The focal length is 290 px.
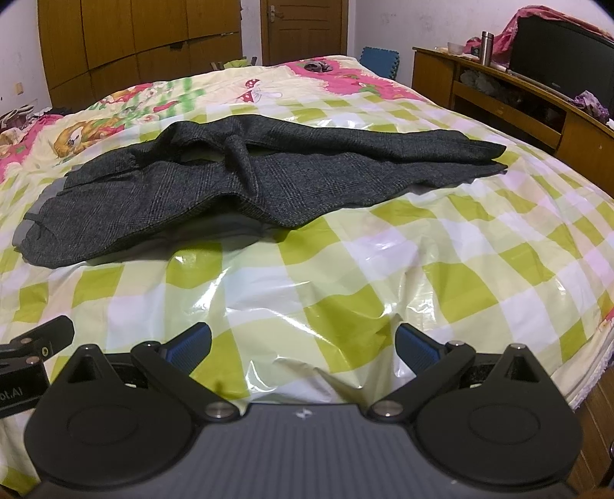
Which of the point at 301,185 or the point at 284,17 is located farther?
the point at 284,17

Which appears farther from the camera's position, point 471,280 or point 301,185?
point 301,185

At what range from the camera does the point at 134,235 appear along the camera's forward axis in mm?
257

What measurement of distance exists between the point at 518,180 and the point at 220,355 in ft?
1.636

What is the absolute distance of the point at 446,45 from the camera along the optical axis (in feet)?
4.509

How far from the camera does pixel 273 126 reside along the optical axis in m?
0.385

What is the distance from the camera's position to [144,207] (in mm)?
311

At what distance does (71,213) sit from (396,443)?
443 mm

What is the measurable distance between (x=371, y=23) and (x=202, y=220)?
114.91 inches

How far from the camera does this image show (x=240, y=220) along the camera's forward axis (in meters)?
0.308

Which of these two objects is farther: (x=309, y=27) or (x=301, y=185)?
(x=309, y=27)

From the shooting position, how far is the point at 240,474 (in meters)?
0.038

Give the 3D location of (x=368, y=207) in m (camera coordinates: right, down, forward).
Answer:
(0.073, -0.059, 0.314)

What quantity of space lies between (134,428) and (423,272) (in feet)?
0.740

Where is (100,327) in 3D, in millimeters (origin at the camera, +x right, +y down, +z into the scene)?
(-167, 56, 188)

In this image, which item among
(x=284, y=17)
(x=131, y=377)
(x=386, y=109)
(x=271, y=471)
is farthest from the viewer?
(x=284, y=17)

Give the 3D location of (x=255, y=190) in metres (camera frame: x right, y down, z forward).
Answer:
(-0.052, -0.075, 0.298)

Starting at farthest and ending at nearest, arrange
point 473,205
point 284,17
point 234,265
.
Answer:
point 284,17, point 473,205, point 234,265

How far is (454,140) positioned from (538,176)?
17.4 centimetres

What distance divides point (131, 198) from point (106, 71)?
2212mm

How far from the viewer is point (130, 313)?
0.201 metres

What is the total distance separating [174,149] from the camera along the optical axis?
0.386 metres

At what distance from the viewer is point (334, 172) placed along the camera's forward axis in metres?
0.359
